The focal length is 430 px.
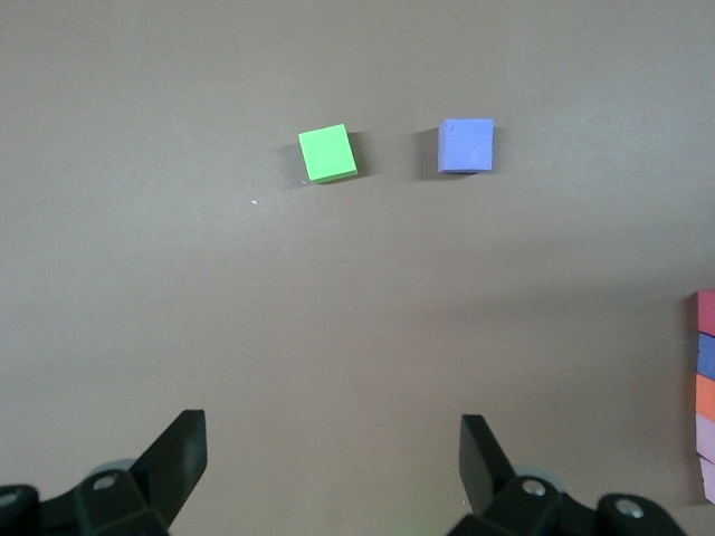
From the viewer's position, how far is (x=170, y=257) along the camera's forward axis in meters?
0.63

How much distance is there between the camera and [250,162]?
607mm

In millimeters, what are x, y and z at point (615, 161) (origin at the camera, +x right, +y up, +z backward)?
(351, 154, -594)

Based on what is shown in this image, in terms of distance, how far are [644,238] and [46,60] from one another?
87.1 cm

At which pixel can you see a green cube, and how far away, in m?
(327, 153), 0.544 m

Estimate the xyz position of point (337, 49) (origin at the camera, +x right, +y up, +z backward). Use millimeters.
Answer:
(-31, 302, -583)

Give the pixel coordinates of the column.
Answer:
[706,391]

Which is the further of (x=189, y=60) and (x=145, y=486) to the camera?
(x=189, y=60)

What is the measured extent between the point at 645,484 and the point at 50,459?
0.93 m

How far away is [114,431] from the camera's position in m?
0.67

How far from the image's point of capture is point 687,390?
0.64 m

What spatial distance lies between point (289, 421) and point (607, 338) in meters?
0.49

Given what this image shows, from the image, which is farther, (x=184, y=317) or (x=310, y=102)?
(x=184, y=317)

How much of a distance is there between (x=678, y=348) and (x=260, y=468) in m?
0.65

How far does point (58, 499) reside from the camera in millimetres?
107

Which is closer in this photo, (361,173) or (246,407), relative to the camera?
(361,173)

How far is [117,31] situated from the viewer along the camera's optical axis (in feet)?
1.93

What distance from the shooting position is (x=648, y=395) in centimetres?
63.9

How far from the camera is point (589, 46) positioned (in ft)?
1.89
